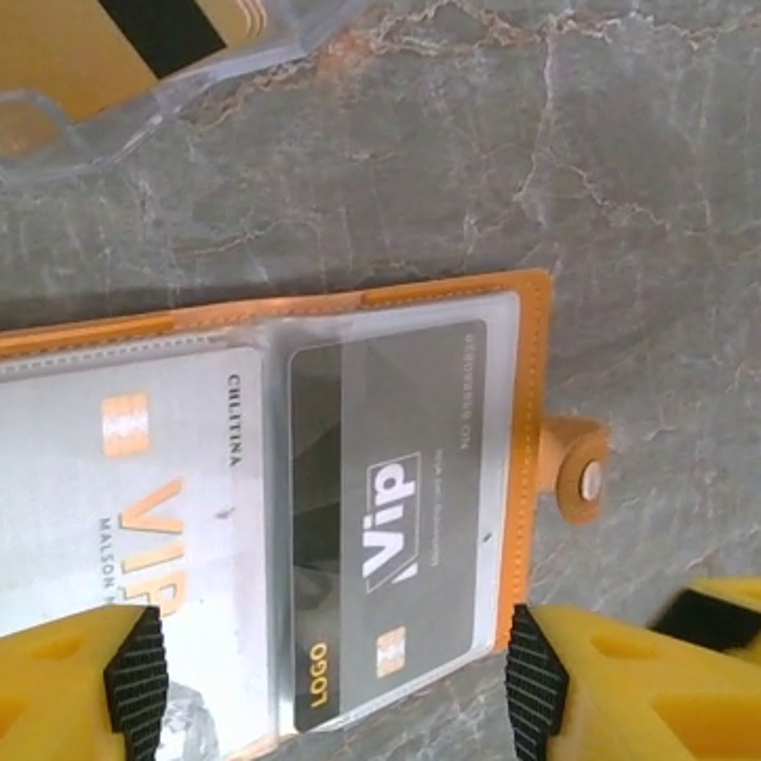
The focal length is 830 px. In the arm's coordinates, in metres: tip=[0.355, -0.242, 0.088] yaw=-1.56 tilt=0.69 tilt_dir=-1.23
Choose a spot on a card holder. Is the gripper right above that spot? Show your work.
Card holder: pixel (62, 410)
Where the gripper would land: (108, 469)
Offset right in the picture ≈ -0.007 m
Offset up in the picture ≈ 0.012 m
Picture right, in the arm's axes = (cos(yaw), sin(yaw)) = (cos(-1.56), sin(-1.56)) = (0.011, -1.000)
Picture up, in the arm's axes = (-sin(yaw), cos(yaw)) = (1.000, 0.011)
Move = offset right × picture right + offset up × picture up = -0.007 × (0.011, -1.000) + 0.012 × (1.000, 0.011) = (0.012, 0.007) m
New position = tip + move = (0.355, -0.242) + (0.012, 0.007) = (0.367, -0.235) m
Length of the move = √(0.012² + 0.007²) = 0.014 m
Lined up (within 0.02 m)? 0.014 < 0.02, so yes
